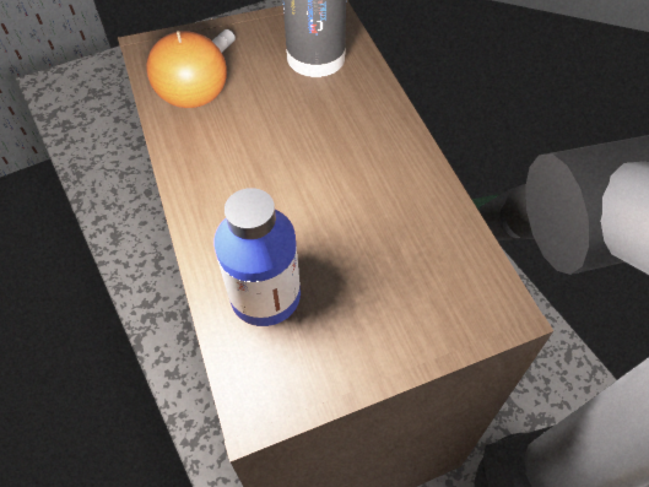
Measured from the camera, point (319, 297) is 47 centimetres away.
In the comparison between the bottle @ (258, 259) and point (437, 49), the closer to the camera is the bottle @ (258, 259).
The depth at point (427, 481) is 79 centimetres.
